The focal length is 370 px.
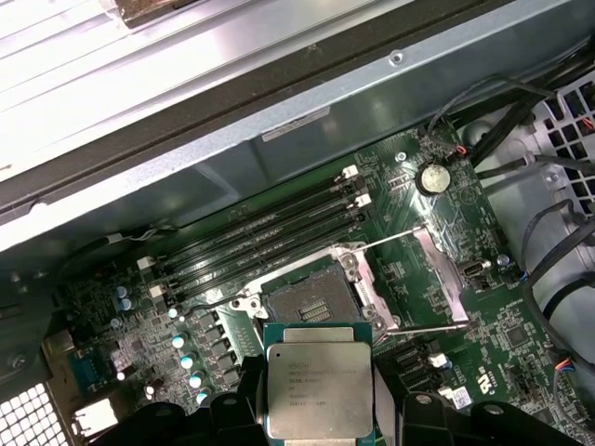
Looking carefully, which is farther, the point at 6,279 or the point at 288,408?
the point at 6,279

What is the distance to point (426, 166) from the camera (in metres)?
0.25

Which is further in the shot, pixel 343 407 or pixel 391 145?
pixel 391 145

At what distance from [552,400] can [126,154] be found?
0.992 ft

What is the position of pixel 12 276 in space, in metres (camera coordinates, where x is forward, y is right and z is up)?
(0.183, -0.144, -0.024)

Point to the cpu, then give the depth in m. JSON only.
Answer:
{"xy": [318, 391], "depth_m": 0.145}

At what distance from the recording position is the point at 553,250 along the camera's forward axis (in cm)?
20.7

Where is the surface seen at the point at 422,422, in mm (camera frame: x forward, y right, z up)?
(93, 32, -50)

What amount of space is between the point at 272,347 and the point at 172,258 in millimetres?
135

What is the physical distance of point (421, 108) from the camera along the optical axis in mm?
213

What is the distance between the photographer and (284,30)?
278 mm

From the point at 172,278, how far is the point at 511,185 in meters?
0.26

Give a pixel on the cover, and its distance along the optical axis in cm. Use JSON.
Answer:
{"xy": [442, 269], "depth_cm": 25.4}

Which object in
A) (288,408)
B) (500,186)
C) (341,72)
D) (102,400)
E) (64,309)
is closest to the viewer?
(341,72)

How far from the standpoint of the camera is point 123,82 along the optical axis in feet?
0.92

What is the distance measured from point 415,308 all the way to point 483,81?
15.1cm

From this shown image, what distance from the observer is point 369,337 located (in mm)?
153

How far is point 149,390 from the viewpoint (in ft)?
0.81

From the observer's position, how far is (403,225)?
0.26 metres
